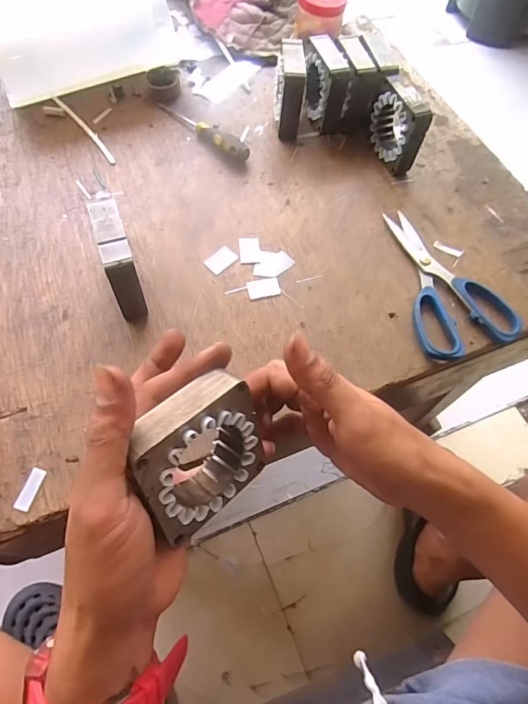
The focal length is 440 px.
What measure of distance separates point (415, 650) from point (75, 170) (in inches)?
26.49

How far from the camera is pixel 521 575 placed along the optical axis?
278mm

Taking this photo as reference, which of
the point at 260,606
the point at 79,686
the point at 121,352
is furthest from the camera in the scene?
the point at 260,606

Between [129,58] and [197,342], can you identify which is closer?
[197,342]

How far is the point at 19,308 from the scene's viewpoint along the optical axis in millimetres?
393

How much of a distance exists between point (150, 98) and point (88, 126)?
0.285ft

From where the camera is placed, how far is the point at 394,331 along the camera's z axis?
0.410 meters

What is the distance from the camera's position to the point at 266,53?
0.589m

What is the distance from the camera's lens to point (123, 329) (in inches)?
15.42

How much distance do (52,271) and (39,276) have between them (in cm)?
1.3

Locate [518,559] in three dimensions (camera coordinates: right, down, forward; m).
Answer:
(0.158, 0.129, 0.271)

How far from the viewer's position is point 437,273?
433 mm

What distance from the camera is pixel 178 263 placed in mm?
428

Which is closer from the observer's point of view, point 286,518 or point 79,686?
point 79,686

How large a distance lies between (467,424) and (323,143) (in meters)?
0.641

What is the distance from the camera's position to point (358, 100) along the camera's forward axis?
50.1cm

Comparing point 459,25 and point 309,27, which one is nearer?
point 309,27

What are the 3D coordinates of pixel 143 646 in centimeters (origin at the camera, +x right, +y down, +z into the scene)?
(-6.3, 15.6, 23.0)

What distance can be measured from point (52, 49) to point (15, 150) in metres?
0.138

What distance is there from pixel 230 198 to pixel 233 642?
0.674 m

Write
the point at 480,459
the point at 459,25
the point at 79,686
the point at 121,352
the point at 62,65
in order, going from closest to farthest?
the point at 79,686, the point at 121,352, the point at 62,65, the point at 480,459, the point at 459,25

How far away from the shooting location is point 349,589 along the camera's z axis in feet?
2.420

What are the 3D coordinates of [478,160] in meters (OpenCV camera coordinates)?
(0.260, -0.233, 0.530)
